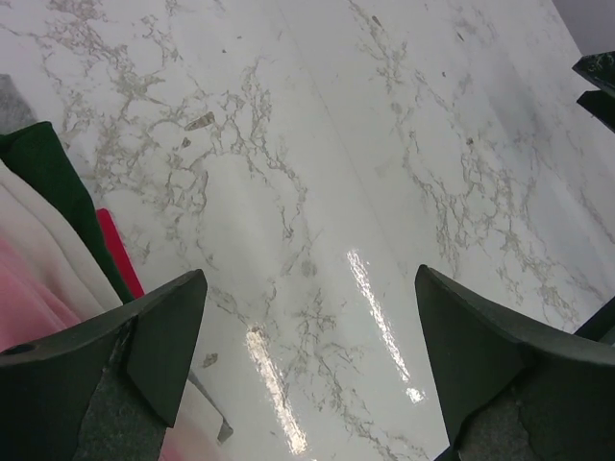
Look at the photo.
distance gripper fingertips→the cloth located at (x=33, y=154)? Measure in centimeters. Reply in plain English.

About 14.2 cm from the cloth located at (x=33, y=154).

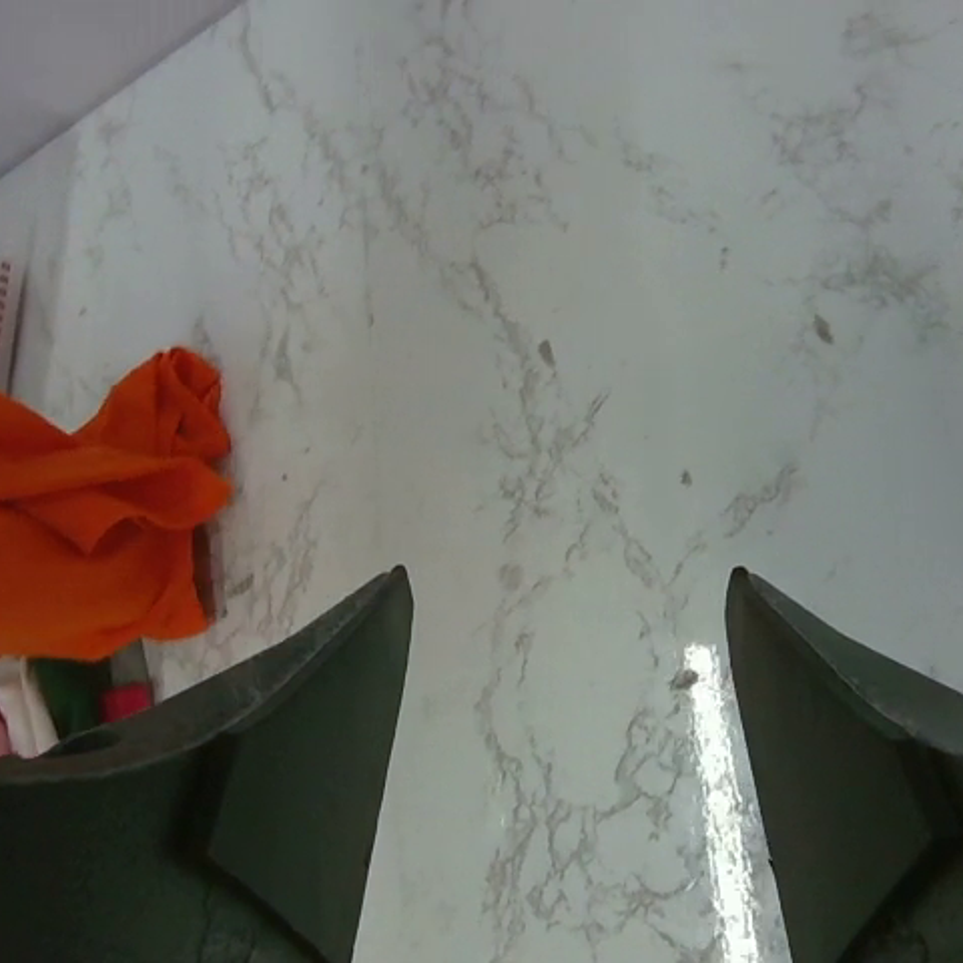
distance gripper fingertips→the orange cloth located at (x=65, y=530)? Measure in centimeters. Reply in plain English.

About 36.9 cm from the orange cloth.

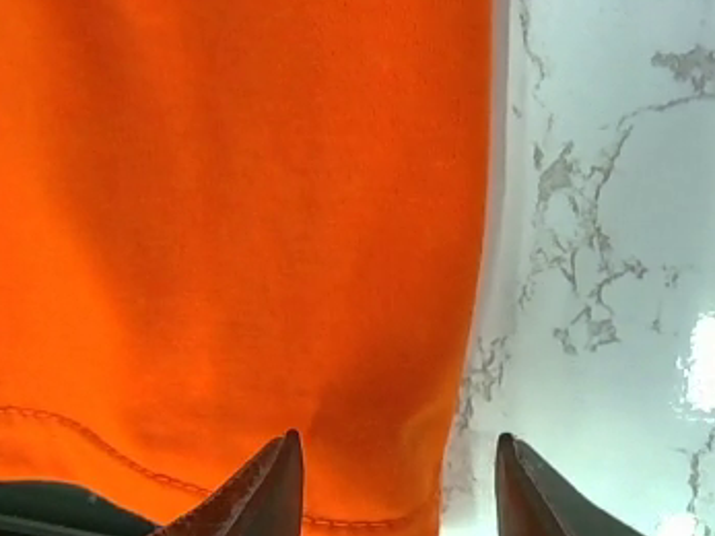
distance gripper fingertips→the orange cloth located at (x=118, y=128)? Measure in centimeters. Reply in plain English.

About 8.1 cm from the orange cloth.

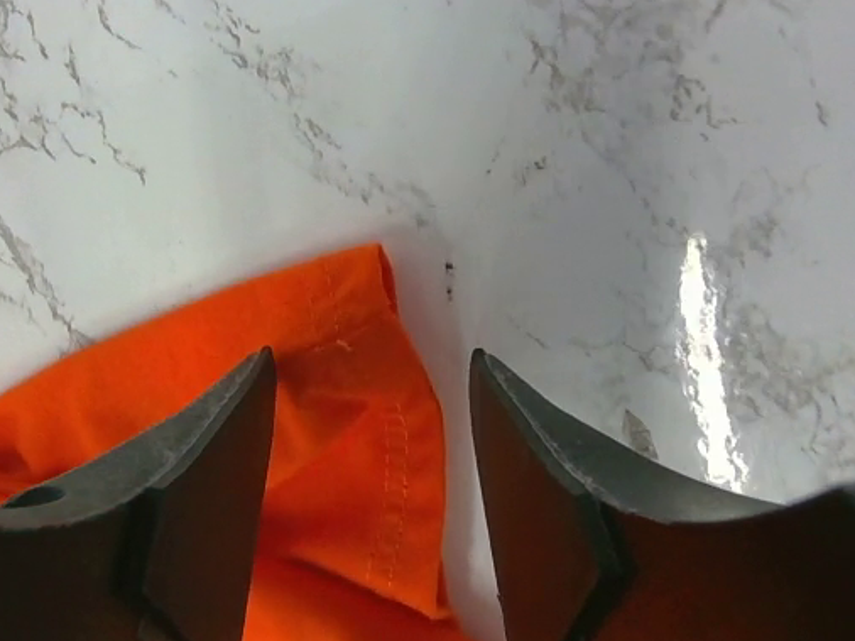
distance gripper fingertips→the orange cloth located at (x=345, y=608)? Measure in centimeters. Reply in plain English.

About 6.1 cm from the orange cloth.

